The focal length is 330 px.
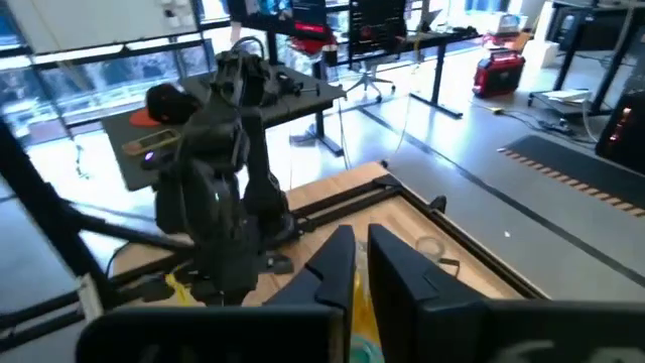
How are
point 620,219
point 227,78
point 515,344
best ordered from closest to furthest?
1. point 515,344
2. point 227,78
3. point 620,219

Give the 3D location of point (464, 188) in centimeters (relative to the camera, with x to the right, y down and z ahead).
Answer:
(97.3, 4.2, 235.2)

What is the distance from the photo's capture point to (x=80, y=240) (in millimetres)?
565

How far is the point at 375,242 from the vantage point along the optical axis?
0.294ft

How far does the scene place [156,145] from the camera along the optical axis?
1.065 m

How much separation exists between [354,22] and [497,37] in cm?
283.8

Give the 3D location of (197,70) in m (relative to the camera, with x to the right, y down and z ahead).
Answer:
(-1.314, -1.118, 3.251)

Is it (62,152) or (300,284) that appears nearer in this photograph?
(300,284)

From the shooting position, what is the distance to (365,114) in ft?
11.399

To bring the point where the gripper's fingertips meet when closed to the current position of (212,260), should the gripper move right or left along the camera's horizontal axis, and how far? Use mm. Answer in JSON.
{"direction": "left", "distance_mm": 141}

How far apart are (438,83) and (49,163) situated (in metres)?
3.716

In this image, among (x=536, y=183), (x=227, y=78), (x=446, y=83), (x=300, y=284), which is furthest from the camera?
(x=446, y=83)

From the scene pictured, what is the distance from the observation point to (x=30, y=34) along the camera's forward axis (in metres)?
2.378

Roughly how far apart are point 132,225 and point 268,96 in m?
0.666

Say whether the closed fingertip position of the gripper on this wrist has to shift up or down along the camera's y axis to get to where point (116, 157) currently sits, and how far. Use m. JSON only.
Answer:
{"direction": "up", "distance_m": 0.097}

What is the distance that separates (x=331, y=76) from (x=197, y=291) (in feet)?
11.918

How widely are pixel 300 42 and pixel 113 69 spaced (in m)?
1.813

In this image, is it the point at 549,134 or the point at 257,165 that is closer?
the point at 257,165

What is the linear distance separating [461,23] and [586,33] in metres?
1.460

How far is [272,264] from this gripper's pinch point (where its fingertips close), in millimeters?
351

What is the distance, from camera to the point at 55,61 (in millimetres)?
2639

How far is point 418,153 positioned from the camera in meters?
2.766

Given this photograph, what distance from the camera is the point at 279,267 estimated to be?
1.458 ft

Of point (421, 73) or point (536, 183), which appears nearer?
point (536, 183)

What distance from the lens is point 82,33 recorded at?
2485mm

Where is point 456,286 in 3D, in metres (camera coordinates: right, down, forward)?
(0.025, 0.021, 0.064)

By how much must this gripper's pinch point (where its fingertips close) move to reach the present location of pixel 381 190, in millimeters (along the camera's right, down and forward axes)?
(139, 4, 822)
